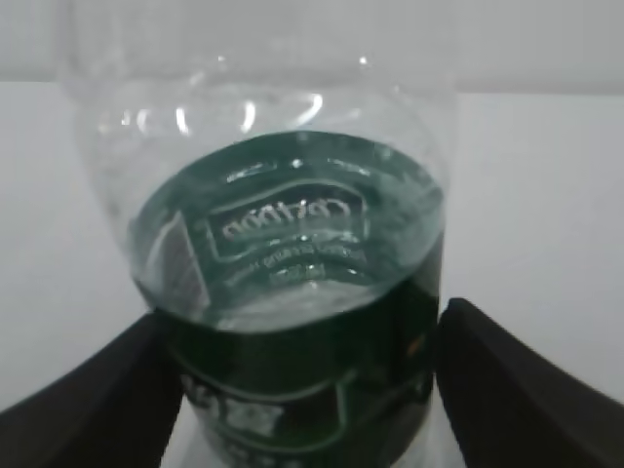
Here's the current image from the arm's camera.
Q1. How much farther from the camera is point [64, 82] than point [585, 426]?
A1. 32 centimeters

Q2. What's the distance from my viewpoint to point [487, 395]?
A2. 9 centimeters

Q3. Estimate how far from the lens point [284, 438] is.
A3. 9 centimeters

